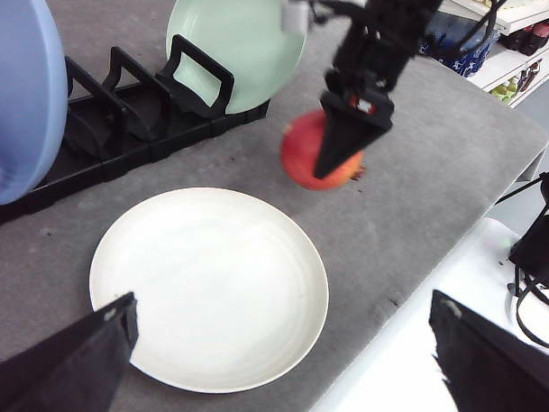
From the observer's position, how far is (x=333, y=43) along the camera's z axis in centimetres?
83.0

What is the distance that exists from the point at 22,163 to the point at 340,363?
1.072ft

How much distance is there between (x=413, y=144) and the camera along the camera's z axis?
25.40 inches

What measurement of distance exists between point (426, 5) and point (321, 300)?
10.41 inches

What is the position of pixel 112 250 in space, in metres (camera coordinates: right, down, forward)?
(-0.139, 0.038, 0.355)

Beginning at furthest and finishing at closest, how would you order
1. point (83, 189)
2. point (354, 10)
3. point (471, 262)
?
point (471, 262)
point (83, 189)
point (354, 10)

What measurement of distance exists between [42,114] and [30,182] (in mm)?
53

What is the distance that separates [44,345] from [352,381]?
0.310 m

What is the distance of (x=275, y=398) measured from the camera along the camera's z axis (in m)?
0.328

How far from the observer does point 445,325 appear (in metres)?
0.109

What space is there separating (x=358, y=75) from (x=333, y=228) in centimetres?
18.2

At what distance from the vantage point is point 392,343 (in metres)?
0.388

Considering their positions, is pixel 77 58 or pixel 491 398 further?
pixel 77 58

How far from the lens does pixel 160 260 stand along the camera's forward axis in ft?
1.234

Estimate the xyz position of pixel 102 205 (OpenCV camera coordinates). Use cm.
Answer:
(-17.0, -0.1, 41.1)

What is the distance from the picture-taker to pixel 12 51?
341 mm

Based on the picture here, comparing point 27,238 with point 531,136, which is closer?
point 27,238

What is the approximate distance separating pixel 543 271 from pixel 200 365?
1.313 feet

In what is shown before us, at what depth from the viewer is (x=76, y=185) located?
1.332 feet

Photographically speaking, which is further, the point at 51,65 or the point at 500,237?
the point at 500,237

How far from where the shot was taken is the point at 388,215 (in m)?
0.511

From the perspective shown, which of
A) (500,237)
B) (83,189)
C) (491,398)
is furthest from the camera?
(500,237)

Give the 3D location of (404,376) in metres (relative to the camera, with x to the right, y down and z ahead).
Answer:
(0.117, 0.153, 0.368)
